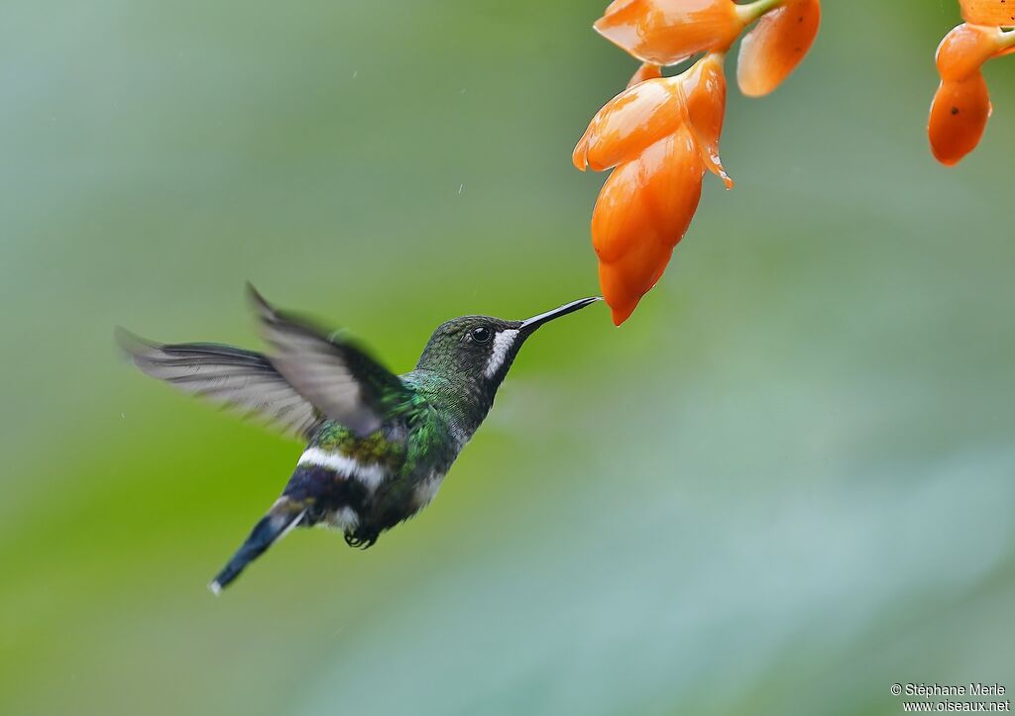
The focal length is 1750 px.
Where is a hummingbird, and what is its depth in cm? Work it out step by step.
Position in the image: (347, 414)
Edges: (149, 373), (595, 300)
Span in the image = √((595 - 149)² + (373 - 300)²) = 452 px
True span ≈ 7.8 cm
Depth = focal length × true span / span in the image = 1750 × 7.8 / 452 = 30.2 cm
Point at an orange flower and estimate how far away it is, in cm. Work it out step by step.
Position in the image: (650, 173)
Edges: (615, 322), (706, 55)
Span in the image = √((706 - 615)² + (322 - 55)²) = 282 px
True span ≈ 3.9 cm
Depth = focal length × true span / span in the image = 1750 × 3.9 / 282 = 24.2 cm
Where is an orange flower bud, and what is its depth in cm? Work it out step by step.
Position in the image: (644, 219)
Edges: (615, 323), (683, 128)
Span in the image = √((683 - 615)² + (323 - 128)²) = 207 px
True span ≈ 2.8 cm
Depth = focal length × true span / span in the image = 1750 × 2.8 / 207 = 23.7 cm
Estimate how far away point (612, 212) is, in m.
0.240
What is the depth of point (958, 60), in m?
0.252
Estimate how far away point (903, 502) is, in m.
0.316
